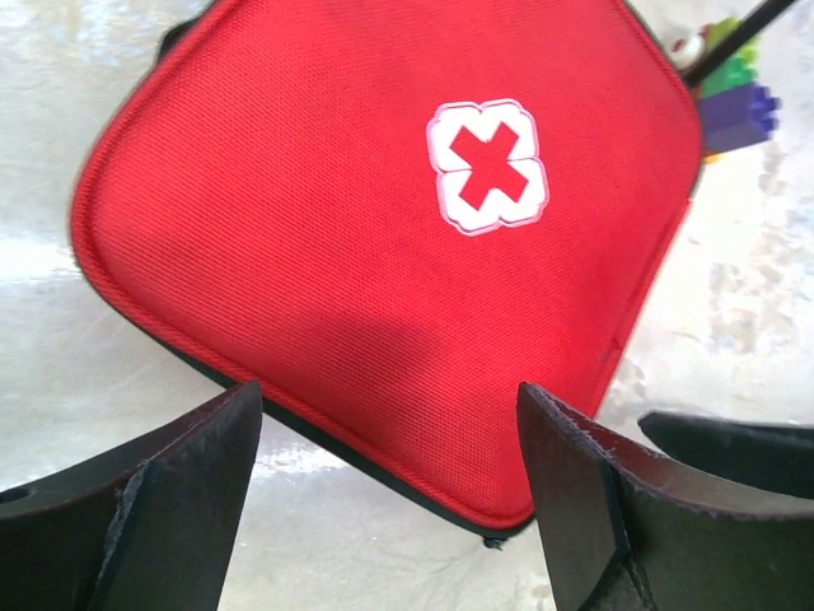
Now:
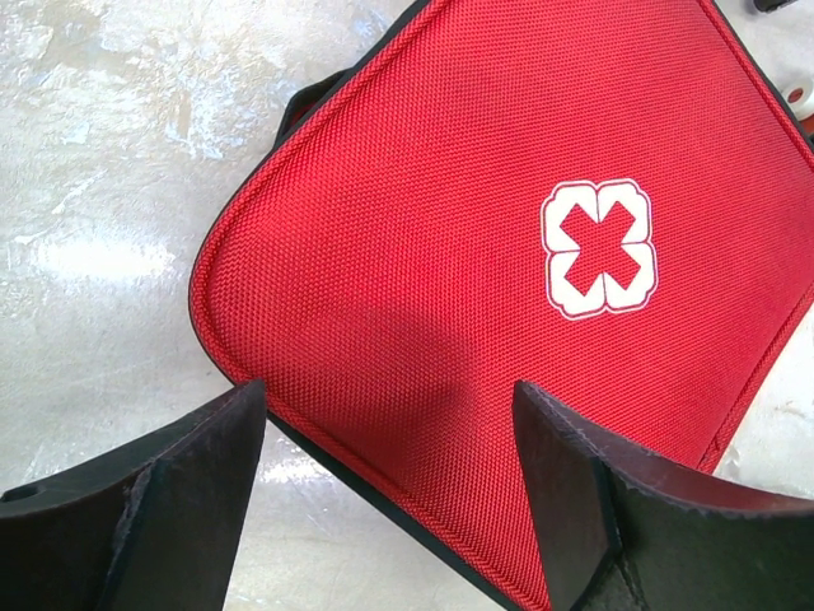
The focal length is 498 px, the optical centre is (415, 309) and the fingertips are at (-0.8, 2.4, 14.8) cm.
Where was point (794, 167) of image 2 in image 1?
[659, 84]
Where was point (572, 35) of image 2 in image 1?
out of view
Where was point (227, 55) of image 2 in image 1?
out of view
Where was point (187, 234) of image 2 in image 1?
[82, 144]
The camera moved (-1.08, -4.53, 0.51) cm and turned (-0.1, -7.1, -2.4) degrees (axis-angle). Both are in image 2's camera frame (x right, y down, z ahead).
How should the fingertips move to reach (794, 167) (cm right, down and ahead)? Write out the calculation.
Match in image 1: (659, 84)
Lens distortion: small
With the camera's turn undone = (659, 84) rotated by (0.1, 7.1, 2.4) degrees = (751, 79)
Disparity in y = 79 - 167 = -88 px
Pixels from centre = 79 - 309 = -230 px
Depth = (focal length · move down - pixels from centre · move ahead) / disparity = (498 · (-4.53) - (-230) · 0.51) / (-88) = (-2255.94 - (-117.3)) / (-88) = -2138.64 / (-88) = 24.3 cm
Right of the camera ≈ 18.8 cm
Down from the camera ≈ -7.0 cm
From the fingertips = (right, down, depth) - fingertips = (18.8, -7.0, 24.3) - (-0.8, 2.4, 14.8) = (19.6, -9.4, 9.5) cm
Between the fingers? no
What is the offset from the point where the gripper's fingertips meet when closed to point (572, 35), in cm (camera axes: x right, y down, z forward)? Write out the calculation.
Match in image 1: out of view, so can't triangulate
Depth ≈ 19.6 cm
Right of the camera ≈ 6.3 cm
Down from the camera ≈ -11.0 cm
From the fingertips = (right, down, depth) - fingertips = (6.3, -11.0, 19.6) - (-0.8, 2.4, 14.8) = (7.1, -13.4, 4.8) cm
Between the fingers? no
